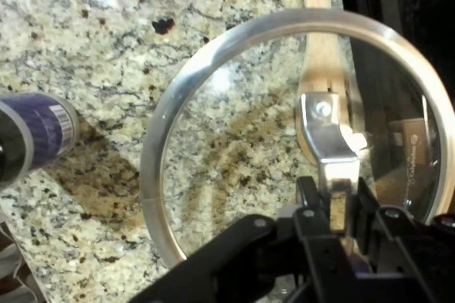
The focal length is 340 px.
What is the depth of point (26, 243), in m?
0.24
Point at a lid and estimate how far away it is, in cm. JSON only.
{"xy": [226, 158], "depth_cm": 25.9}
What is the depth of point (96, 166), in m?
0.24
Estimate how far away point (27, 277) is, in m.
0.52
